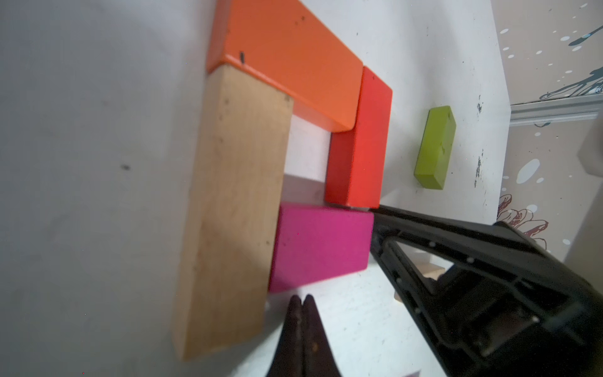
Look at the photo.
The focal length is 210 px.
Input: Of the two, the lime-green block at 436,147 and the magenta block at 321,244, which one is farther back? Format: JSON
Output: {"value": "lime-green block"}
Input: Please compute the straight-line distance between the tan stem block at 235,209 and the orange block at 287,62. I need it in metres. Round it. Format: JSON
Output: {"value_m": 0.05}
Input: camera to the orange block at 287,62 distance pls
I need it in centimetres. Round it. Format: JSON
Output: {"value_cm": 7}
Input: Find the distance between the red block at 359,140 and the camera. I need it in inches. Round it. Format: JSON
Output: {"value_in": 4}
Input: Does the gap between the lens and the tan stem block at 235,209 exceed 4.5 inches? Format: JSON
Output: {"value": false}
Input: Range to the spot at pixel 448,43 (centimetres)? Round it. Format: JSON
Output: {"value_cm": 21}
